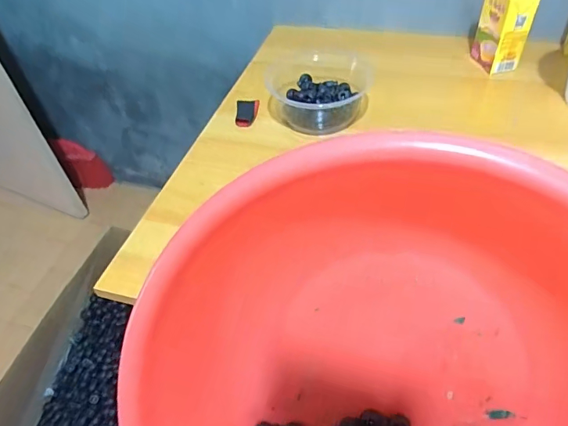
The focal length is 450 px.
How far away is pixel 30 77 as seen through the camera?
105.6 centimetres

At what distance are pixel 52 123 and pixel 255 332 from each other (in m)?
1.024

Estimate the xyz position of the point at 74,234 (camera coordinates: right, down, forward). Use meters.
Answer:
(-0.569, 0.059, 1.214)

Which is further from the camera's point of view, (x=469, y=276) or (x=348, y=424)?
(x=348, y=424)

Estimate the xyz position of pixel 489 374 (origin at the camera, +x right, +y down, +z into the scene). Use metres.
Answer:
(0.158, 0.125, 0.344)

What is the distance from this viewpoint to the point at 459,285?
0.341m

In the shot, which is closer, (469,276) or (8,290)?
(469,276)

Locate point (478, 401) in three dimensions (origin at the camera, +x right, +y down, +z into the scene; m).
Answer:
(0.152, 0.147, 0.348)

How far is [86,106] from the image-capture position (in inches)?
42.74

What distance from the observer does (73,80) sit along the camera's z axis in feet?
3.438

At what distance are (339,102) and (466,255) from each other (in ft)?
0.954

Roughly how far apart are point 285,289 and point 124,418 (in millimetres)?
151

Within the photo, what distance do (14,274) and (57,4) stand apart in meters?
0.628

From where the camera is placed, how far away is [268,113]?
61.8 cm

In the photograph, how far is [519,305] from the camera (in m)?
0.319

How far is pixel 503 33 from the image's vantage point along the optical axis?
0.604m

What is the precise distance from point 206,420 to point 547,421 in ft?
0.841

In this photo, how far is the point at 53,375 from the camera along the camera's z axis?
0.779m

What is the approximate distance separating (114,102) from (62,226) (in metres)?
0.406

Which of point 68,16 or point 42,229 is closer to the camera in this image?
point 68,16

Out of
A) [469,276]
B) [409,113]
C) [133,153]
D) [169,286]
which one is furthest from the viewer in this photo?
[133,153]

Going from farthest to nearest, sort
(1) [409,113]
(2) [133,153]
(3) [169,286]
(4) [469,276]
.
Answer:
(2) [133,153]
(1) [409,113]
(4) [469,276]
(3) [169,286]

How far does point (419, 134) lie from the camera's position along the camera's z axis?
0.807ft
